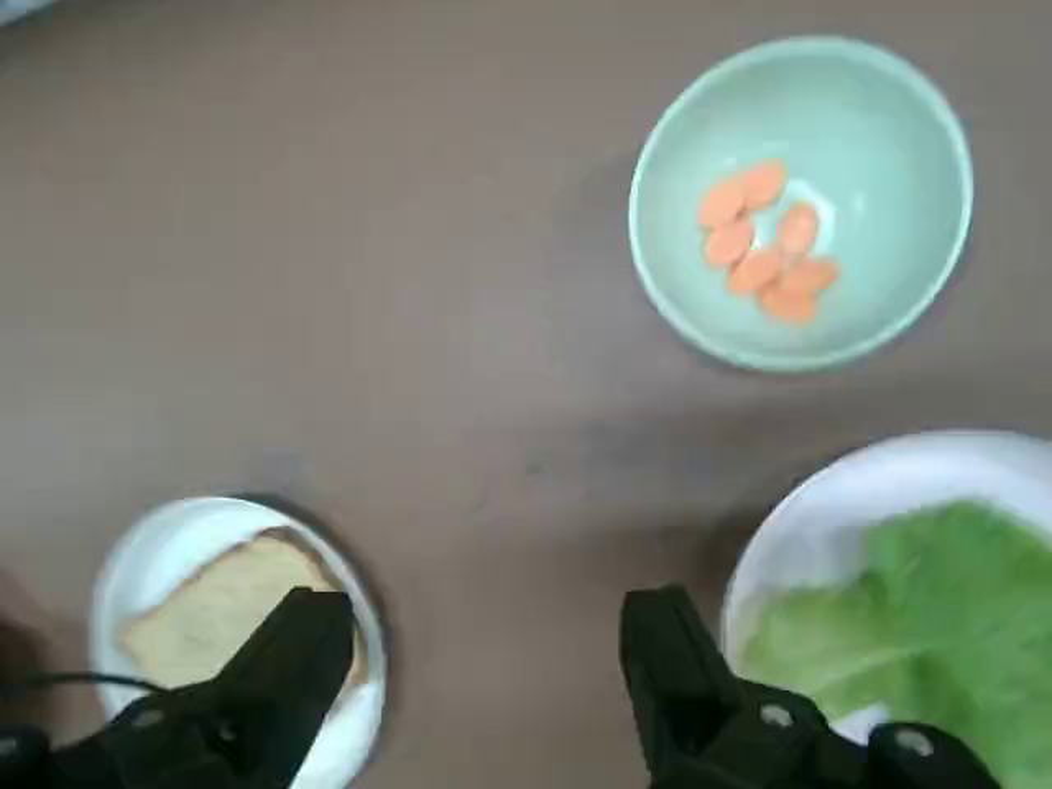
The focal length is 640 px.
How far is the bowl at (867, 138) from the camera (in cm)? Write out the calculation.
Physical size ≈ 12.5 cm
Edges: (630, 204), (972, 204)
Size in the image = 972 − 630 = 342 px
Distance = focal length × physical size / size in the image = 640 × 12.5 / 342 = 23.4 cm
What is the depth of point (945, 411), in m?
0.275
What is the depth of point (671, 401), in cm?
30.4
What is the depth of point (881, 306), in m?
0.262
